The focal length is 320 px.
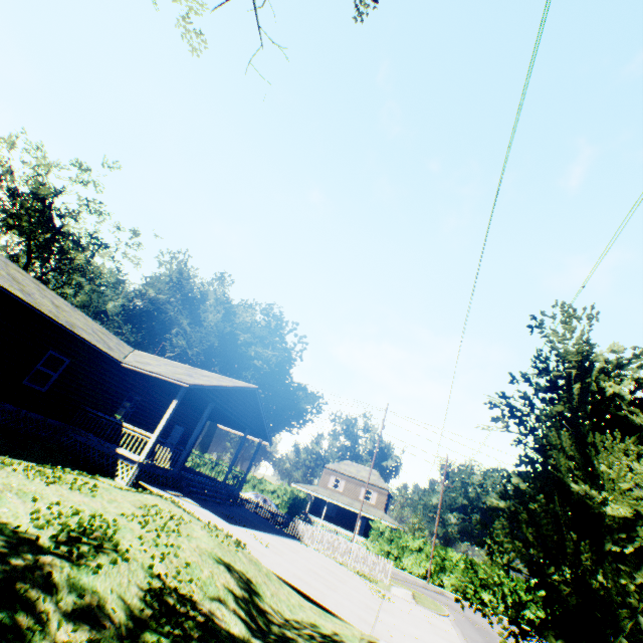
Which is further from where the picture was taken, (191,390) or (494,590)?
(191,390)

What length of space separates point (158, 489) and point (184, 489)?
2278 millimetres

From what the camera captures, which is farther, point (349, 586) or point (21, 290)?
point (349, 586)

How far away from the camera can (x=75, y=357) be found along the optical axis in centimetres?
1503

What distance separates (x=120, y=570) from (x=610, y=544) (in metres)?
7.04

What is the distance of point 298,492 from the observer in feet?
143

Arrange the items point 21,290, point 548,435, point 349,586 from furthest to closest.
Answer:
1. point 349,586
2. point 21,290
3. point 548,435

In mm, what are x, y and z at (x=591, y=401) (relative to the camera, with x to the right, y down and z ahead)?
(4087, 1210, 4871)

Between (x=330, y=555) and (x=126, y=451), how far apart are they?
1516cm

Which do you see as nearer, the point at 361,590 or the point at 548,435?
the point at 548,435

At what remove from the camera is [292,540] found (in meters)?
18.2

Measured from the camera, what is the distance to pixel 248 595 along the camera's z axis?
296 inches

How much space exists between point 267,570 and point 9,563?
825cm

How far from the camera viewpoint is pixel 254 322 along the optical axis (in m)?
65.8

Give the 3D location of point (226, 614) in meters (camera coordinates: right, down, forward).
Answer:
(-1.87, 5.75, 6.32)

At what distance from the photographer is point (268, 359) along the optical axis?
63.8 m

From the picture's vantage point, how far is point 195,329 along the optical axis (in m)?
64.4

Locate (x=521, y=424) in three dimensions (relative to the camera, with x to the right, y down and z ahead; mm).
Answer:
(3514, 1806, 5637)

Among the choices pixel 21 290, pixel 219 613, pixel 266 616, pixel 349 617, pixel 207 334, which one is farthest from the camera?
pixel 207 334

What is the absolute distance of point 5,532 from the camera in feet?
16.1

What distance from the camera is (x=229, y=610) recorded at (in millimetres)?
6477

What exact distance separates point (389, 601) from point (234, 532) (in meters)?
8.53

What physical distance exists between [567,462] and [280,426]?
72289 millimetres
